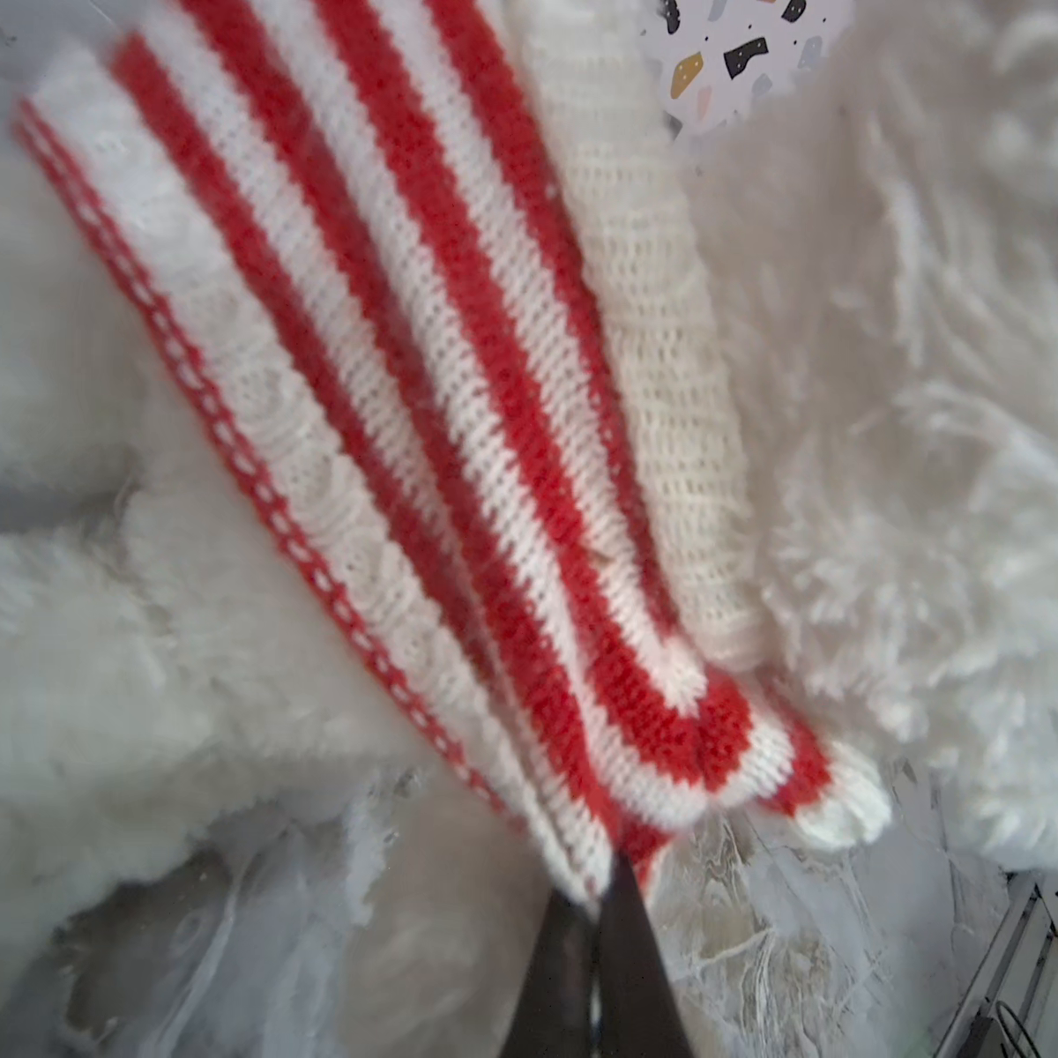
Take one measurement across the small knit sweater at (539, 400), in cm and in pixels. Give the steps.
Actual size: about 7.1 cm
Endpoints: (286, 556), (706, 299)
Size in the image = sqrt((706 - 286)^2 + (556 - 299)^2) = 492 px
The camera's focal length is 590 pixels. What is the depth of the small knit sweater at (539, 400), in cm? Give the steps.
Depth = focal length * actual size / size in the image = 590 * 7.1 / 492 = 8.5 cm
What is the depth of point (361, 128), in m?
0.08
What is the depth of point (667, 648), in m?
0.09
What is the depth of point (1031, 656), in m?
0.07
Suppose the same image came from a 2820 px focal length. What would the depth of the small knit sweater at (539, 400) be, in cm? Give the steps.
Depth = focal length * actual size / size in the image = 2820 * 7.1 / 492 = 40.7 cm
